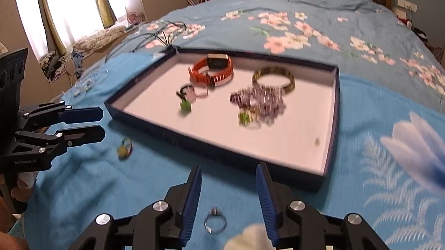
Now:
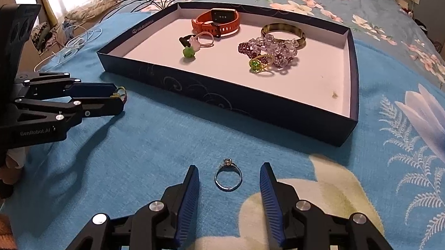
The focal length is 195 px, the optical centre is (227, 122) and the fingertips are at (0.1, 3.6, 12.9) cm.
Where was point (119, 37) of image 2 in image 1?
[123, 87]
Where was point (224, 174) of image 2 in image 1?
[212, 219]
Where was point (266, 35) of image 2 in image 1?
[256, 82]
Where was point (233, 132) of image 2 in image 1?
[222, 184]
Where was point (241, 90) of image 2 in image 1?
[225, 152]
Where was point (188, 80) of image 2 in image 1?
[183, 138]
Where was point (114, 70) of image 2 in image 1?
[120, 118]
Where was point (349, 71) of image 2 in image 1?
[332, 116]
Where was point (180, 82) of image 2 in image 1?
[176, 138]
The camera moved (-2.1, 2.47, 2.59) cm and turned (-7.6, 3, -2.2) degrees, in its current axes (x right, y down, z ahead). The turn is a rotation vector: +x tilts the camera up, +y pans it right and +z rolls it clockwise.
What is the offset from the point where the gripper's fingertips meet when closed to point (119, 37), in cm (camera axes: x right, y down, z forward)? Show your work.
In image 1: (123, 87)
Lens distortion: too large to triangulate
Depth ≈ 22.8 cm
Right of the camera ≈ -15.5 cm
Down from the camera ≈ -12.3 cm
From the fingertips = (right, down, depth) − fingertips = (-15.5, -12.3, 22.8) − (0.1, 3.6, 12.9) = (-15.6, -15.9, 9.9) cm
Between the fingers? no
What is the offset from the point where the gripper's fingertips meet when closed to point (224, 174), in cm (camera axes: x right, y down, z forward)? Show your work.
In image 1: (212, 219)
Lens distortion: too large to triangulate
Depth ≈ 12.8 cm
Right of the camera = (x − centre x) × depth / focal length = (224 − 227) × 12.8 / 195 = -0.2 cm
Down from the camera = (y − centre y) × depth / focal length = (174 − 122) × 12.8 / 195 = 3.4 cm
From the fingertips = (right, down, depth) − fingertips = (-0.2, 3.4, 12.8) − (0.1, 3.6, 12.9) = (-0.3, -0.2, -0.1) cm
Between the fingers? yes
